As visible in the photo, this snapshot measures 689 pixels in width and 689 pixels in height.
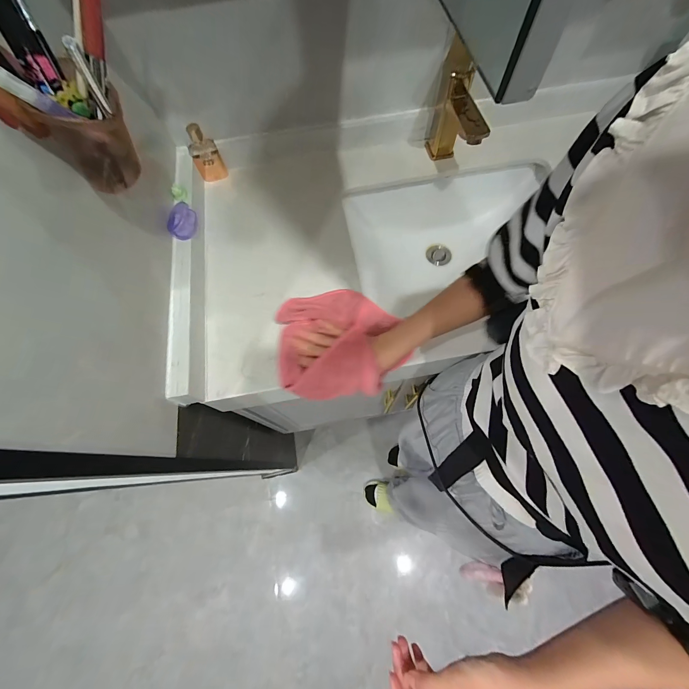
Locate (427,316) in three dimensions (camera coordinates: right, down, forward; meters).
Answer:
(0.112, -0.038, 0.409)

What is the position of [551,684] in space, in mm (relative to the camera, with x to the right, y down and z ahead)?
(183, 300, 268)

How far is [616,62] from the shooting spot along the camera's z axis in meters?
0.60

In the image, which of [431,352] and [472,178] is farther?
[472,178]

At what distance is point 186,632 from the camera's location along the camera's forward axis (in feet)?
3.73

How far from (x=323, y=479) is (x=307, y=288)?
90.7 cm

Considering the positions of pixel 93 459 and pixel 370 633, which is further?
pixel 370 633

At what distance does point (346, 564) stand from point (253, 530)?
0.36m

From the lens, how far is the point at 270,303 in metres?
0.52

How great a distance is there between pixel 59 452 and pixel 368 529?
3.650ft

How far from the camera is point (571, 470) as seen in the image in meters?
0.22

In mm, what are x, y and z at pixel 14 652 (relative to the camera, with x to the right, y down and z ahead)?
(-1237, 1155, 1136)

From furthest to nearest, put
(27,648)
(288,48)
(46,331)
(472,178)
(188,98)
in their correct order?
(27,648) → (472,178) → (188,98) → (288,48) → (46,331)

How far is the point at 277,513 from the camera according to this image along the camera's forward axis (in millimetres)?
1141

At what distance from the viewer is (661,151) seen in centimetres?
14.4

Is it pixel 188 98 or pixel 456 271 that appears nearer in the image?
pixel 188 98

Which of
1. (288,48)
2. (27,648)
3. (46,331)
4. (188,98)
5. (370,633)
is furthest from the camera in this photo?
(27,648)

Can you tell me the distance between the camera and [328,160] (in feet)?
2.14

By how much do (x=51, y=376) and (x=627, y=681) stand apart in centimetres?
56.6

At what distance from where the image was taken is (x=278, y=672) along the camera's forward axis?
1058 mm

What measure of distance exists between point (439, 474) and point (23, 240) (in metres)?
0.57

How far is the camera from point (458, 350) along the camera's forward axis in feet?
1.53

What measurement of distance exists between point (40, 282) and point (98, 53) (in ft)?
0.69
